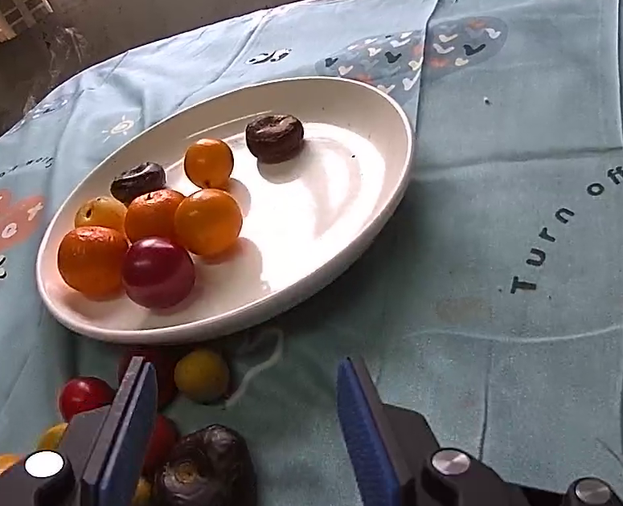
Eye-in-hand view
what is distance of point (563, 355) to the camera 0.179 metres
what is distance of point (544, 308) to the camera 0.198 metres
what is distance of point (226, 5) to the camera 1.061 metres
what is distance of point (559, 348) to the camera 0.182 metres
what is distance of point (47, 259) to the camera 0.296 metres
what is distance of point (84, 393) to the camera 0.216 metres
